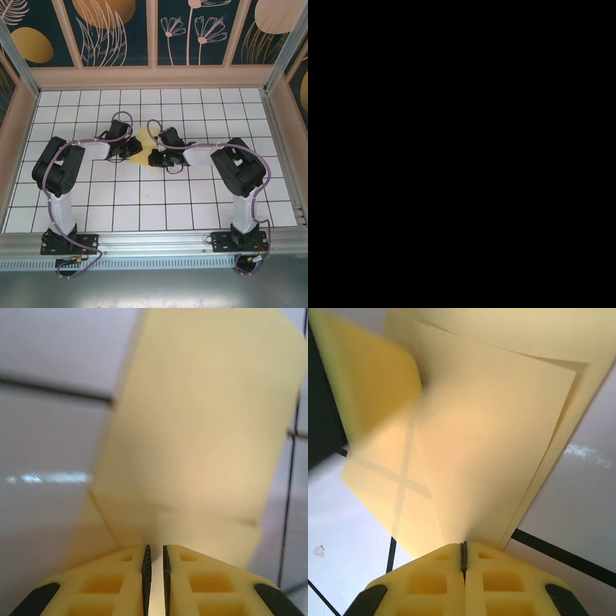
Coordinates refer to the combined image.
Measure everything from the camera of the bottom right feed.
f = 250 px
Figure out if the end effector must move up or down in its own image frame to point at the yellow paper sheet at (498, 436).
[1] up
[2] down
[1]

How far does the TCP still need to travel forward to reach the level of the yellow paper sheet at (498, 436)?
1.2 cm

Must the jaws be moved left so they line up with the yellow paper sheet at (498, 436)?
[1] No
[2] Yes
[1]

